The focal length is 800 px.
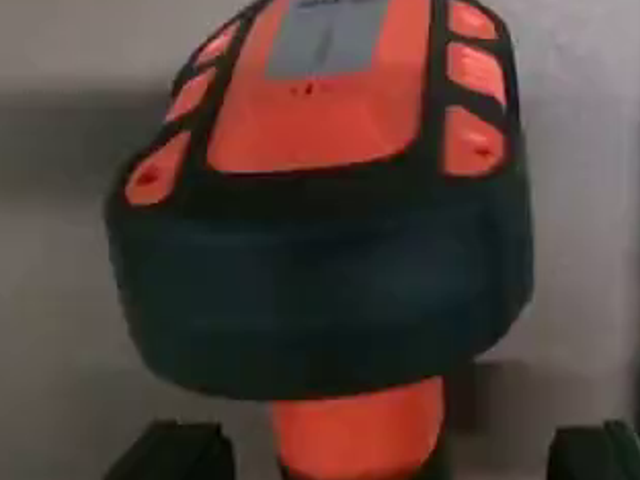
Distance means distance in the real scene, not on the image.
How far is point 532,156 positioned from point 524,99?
1.4 centimetres

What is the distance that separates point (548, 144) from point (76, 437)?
0.485 feet

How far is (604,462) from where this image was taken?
0.395 ft

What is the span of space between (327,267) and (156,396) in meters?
0.133

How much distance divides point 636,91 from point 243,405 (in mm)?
131

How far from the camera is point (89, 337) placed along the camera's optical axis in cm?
22.1

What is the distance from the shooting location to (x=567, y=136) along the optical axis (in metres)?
0.190

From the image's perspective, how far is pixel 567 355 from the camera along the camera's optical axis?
0.201 meters

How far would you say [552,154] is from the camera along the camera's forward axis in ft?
0.628

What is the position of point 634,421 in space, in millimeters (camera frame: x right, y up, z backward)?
(83, -48, -202)

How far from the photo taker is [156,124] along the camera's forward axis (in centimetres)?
20.6

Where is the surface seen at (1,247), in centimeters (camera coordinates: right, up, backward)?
(-8.1, -0.1, -22.0)

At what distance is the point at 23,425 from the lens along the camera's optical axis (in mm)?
230

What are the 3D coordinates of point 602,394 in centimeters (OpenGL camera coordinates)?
(7.4, -4.1, -20.2)

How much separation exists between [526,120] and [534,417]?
0.078 metres

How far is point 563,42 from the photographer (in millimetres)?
185

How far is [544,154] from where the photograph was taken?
192 mm

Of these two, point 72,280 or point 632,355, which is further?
point 72,280

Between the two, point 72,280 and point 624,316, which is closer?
point 624,316

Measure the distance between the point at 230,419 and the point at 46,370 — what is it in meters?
0.051
